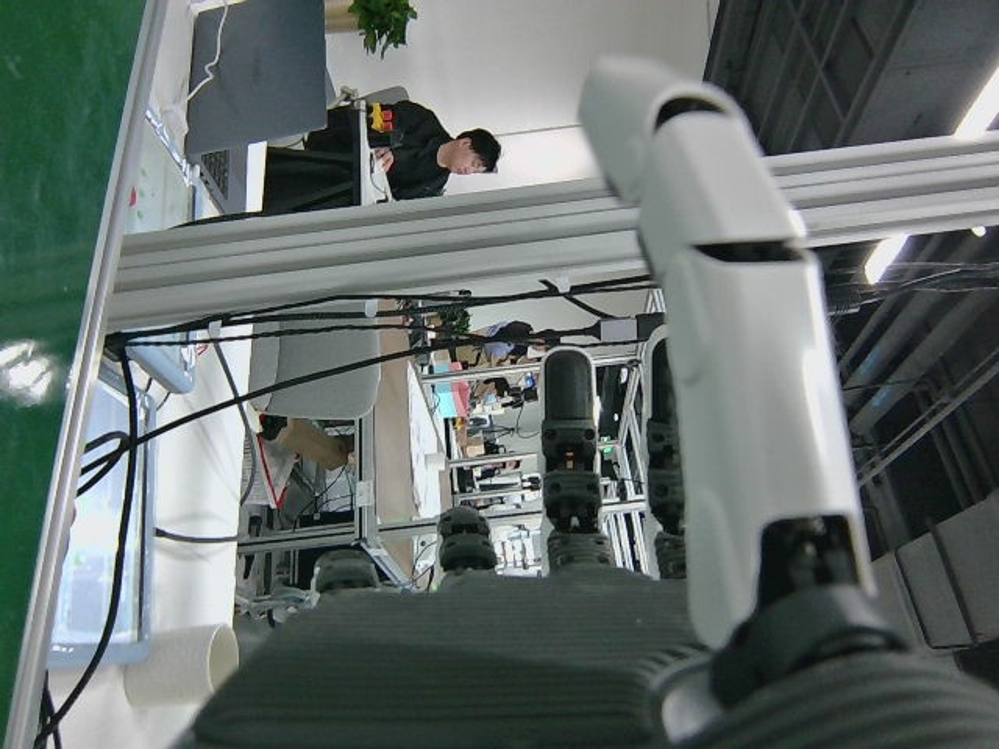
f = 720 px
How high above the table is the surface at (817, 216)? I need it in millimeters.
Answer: 392 millimeters.
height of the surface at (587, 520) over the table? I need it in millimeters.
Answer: 182 millimeters.
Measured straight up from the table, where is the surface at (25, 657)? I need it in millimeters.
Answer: 0 millimeters.
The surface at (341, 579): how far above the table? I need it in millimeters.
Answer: 114 millimeters.
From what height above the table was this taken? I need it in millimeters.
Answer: 147 millimeters.
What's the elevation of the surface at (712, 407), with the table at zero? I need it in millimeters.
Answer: 176 millimeters.
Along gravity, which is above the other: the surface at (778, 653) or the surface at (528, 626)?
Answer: The surface at (778, 653).
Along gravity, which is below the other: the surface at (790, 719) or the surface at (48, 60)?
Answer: The surface at (48, 60).
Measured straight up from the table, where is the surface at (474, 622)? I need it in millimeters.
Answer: 147 millimeters.
